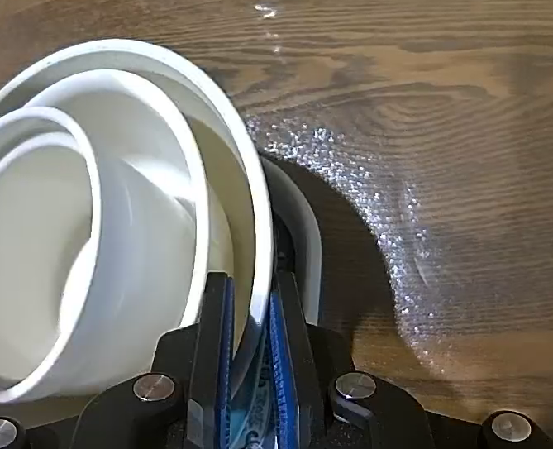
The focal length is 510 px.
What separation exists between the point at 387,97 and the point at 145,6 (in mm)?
147

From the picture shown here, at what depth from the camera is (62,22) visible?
275 millimetres

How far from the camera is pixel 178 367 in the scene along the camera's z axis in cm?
9.1

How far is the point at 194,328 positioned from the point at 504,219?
121 mm

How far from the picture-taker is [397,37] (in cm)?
20.1

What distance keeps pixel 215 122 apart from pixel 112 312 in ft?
0.186

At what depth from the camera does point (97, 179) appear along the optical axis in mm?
113

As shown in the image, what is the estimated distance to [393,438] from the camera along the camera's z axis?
0.236 ft

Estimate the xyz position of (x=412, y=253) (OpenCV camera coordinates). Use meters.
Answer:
(0.048, 0.011, 0.177)

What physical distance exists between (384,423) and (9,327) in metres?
0.133

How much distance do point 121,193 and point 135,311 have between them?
0.029 m

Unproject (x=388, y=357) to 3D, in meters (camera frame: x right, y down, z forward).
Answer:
(0.039, 0.047, 0.170)

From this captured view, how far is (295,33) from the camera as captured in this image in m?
0.218

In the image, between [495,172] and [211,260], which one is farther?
[495,172]

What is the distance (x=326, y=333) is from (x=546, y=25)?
0.548 feet

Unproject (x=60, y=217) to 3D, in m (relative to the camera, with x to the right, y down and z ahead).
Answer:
(-0.075, -0.001, 0.166)

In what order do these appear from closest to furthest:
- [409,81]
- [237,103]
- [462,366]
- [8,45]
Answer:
[462,366], [409,81], [237,103], [8,45]

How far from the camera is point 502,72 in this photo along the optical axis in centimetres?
18.3

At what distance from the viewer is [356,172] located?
19.2cm

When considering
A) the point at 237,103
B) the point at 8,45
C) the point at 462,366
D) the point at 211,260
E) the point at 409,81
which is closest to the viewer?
the point at 211,260

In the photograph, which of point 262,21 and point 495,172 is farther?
point 262,21

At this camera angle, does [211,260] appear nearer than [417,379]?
Yes

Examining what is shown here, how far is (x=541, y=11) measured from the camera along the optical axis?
183mm
